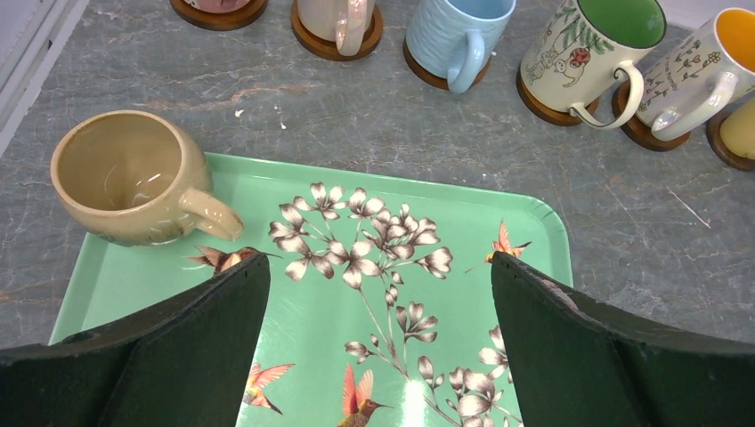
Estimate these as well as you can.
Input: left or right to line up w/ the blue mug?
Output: Right.
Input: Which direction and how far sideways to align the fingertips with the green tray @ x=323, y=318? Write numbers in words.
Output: Left fifty-one millimetres.
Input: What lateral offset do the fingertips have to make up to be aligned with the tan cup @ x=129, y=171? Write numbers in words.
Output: Left two hundred seventeen millimetres.
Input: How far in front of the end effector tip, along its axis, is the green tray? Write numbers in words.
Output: Sixty-seven millimetres.
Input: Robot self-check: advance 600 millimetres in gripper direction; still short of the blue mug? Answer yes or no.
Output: No.
